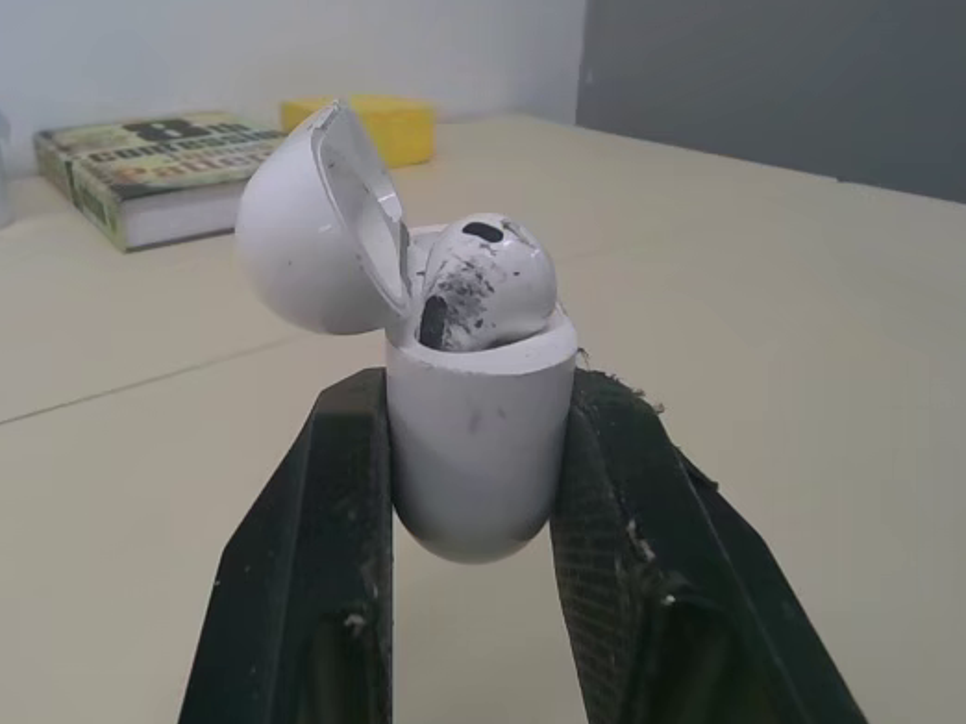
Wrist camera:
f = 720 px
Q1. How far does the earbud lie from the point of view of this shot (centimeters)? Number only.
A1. 7.2

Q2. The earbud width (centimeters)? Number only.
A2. 1.4

